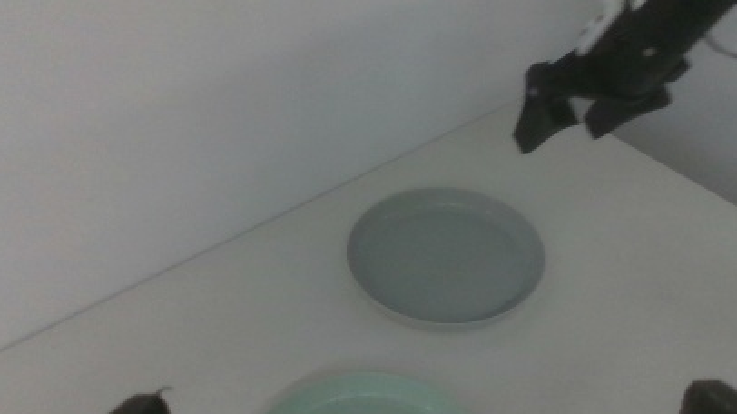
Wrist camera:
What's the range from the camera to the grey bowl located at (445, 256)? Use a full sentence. From the lens, the grey bowl located at (445, 256) is about 76.8 cm away.
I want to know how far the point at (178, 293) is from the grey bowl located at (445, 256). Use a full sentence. The estimated distance from the grey bowl located at (445, 256) to the point at (178, 293) is 24.7 cm.
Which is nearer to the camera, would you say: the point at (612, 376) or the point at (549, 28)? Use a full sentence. Comparing the point at (612, 376) with the point at (549, 28), the nearer to the camera is the point at (612, 376).
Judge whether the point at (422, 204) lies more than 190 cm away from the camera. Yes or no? no
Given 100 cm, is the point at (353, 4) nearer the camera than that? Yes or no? yes
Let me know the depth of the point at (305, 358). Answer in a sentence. The distance from the camera to the point at (305, 358) comes out to 68.8 cm.
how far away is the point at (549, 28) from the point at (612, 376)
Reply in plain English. Straight-line distance, the point at (612, 376) to the point at (549, 28): 44.4 cm.
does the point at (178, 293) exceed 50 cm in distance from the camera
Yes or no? yes
